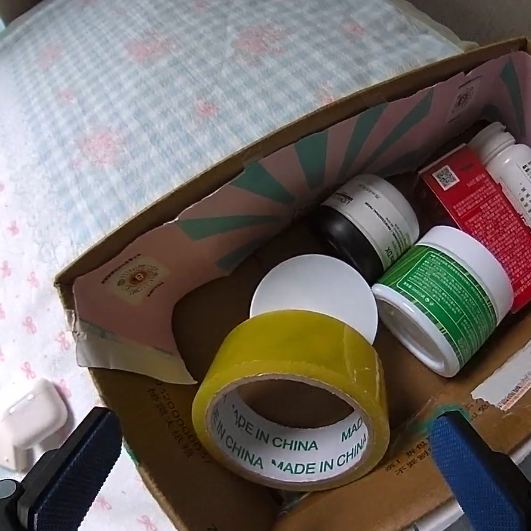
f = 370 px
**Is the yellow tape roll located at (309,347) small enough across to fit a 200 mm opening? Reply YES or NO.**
YES

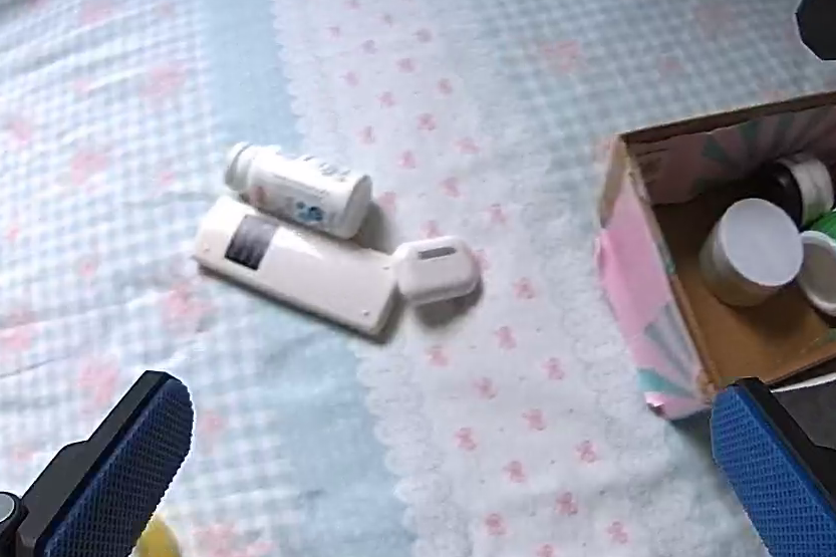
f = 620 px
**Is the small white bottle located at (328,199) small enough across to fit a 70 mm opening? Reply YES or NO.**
YES

